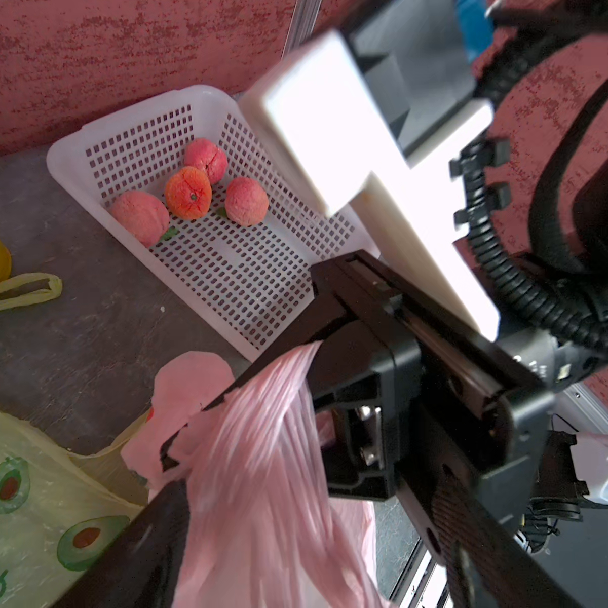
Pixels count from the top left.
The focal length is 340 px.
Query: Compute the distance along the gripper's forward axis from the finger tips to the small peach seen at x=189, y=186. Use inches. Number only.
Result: 16.3
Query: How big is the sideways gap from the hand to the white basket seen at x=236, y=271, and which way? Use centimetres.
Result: left: 11.0
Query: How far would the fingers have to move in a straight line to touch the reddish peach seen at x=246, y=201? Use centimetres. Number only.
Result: 44.6
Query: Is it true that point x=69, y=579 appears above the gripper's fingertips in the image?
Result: no
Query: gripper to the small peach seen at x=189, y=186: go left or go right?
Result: left
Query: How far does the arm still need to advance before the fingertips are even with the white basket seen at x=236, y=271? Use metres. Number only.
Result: 0.402
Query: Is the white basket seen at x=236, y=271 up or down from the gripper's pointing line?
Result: down
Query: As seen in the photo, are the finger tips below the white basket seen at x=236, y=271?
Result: yes
